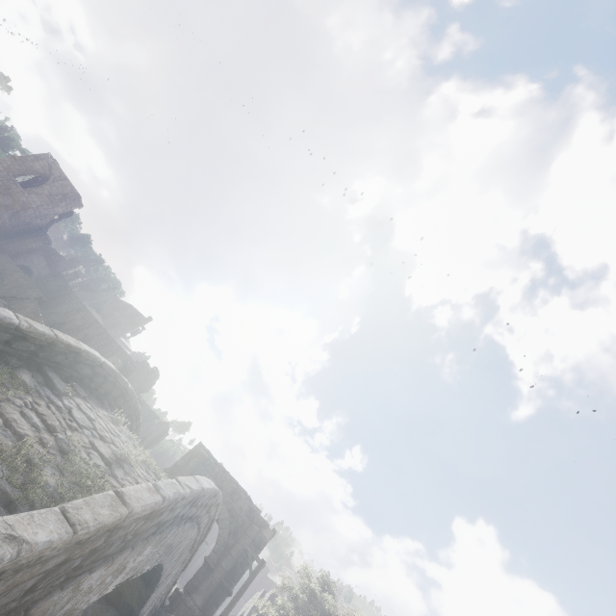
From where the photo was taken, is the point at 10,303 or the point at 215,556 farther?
the point at 10,303

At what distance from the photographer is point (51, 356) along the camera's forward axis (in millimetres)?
5898

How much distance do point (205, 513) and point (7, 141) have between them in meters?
76.9

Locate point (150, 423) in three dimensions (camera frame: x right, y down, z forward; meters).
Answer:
(-18.55, 13.67, 36.31)

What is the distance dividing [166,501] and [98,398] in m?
4.66

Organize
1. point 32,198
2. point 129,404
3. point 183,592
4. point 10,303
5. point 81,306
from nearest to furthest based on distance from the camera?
point 129,404, point 183,592, point 10,303, point 32,198, point 81,306

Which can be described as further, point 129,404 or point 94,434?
point 129,404

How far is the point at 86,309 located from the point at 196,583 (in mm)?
34020

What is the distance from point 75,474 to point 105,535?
54.0 inches

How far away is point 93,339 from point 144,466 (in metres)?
36.2

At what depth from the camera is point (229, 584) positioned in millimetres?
16766

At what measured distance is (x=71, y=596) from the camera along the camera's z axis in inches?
138

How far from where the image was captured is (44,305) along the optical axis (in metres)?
37.3

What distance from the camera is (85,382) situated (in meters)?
6.98

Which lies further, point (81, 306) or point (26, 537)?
point (81, 306)

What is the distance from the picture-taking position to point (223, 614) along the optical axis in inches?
574

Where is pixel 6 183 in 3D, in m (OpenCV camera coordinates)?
(-29.71, -12.27, 30.33)

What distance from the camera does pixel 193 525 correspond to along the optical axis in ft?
21.7

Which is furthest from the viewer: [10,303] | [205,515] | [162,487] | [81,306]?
[81,306]

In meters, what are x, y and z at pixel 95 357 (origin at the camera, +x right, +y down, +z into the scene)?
(-4.64, 1.08, 6.73)

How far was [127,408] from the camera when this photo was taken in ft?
29.0

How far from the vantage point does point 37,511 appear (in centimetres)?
259

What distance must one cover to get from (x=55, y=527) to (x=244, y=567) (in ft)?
64.3
